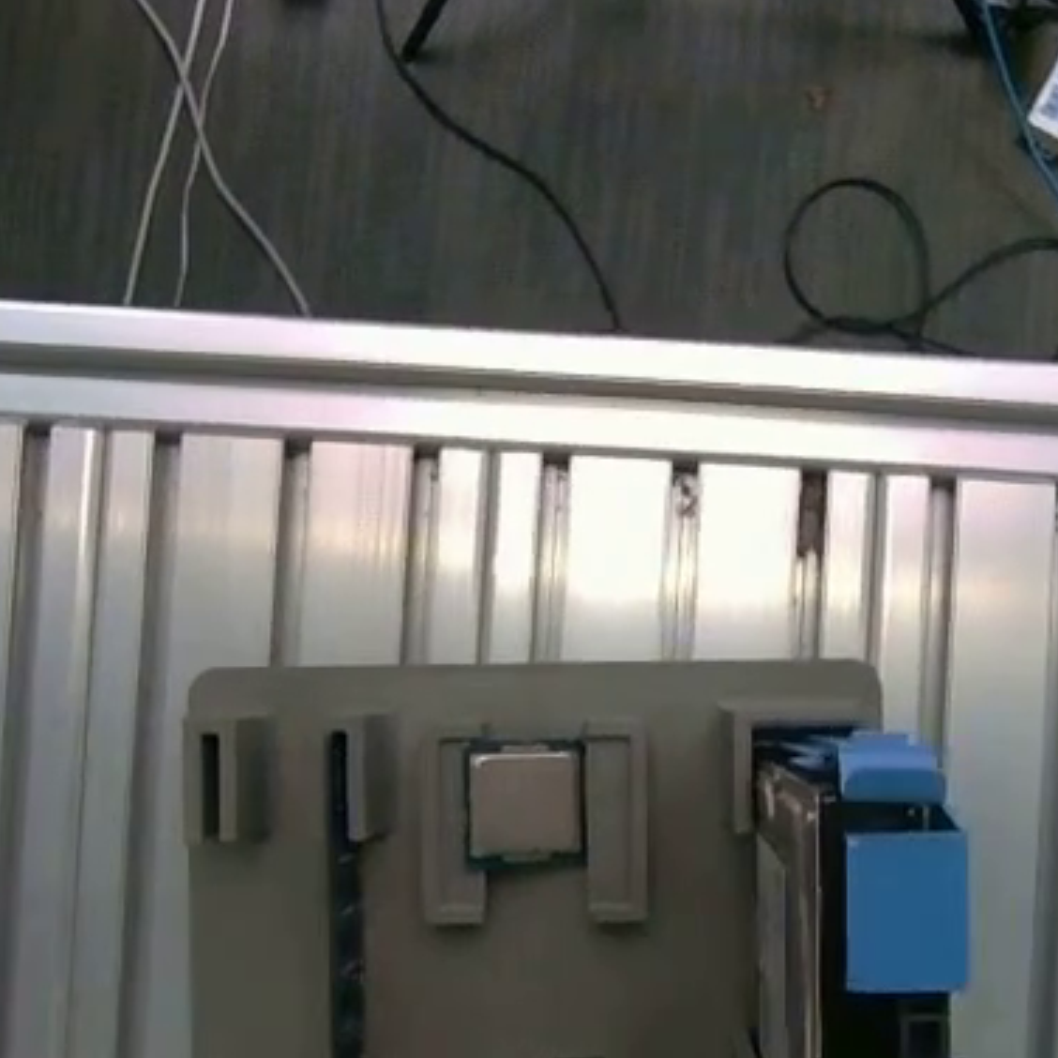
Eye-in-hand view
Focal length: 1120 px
Would the square processor chip seen at [521, 808] go between two walls 1.8 cm apart?
Answer: No.
What depth would a depth sensor at the camera report for the square processor chip seen at [521, 808]? Reply in plain English.
Answer: Roughly 32.3 cm from the viewpoint.
The disk seen at [859, 893] or the tray seen at [271, 974]: which one is nearer the camera? Reply in plain English.
Answer: I'd say the disk.
